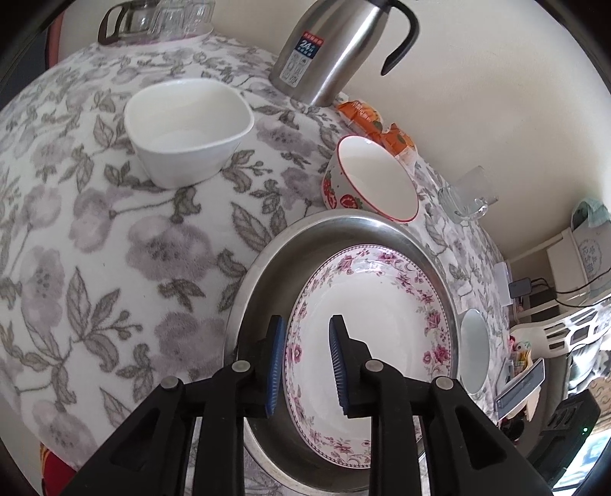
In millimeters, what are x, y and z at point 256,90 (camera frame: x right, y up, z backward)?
(-74, 263, -282)

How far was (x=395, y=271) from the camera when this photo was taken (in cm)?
20.6

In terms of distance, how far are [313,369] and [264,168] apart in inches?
7.97

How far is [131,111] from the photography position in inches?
4.85

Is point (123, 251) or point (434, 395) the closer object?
point (434, 395)

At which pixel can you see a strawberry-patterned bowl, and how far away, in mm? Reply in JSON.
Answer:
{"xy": [376, 179], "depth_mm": 278}

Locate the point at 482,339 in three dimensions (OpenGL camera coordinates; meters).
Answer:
(0.261, -0.113, -0.258)

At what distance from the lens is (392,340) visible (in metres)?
0.204

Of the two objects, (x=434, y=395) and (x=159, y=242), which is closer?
(x=434, y=395)

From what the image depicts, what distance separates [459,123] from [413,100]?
4.75 inches

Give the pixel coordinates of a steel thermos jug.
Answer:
(332,50)

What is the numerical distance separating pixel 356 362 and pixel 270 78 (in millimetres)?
427

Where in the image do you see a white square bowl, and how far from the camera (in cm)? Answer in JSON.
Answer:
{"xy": [187, 126], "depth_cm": 20.6}

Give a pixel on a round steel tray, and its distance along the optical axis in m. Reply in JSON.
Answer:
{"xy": [264, 290], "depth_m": 0.134}

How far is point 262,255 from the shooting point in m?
0.138

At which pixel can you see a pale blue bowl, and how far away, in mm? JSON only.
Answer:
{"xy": [474, 351], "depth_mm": 259}

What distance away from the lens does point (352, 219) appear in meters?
0.183

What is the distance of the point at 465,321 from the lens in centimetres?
25.8

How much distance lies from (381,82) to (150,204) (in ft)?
1.631

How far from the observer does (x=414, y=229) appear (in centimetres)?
32.5

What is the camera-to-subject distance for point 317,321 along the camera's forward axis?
16.7 centimetres
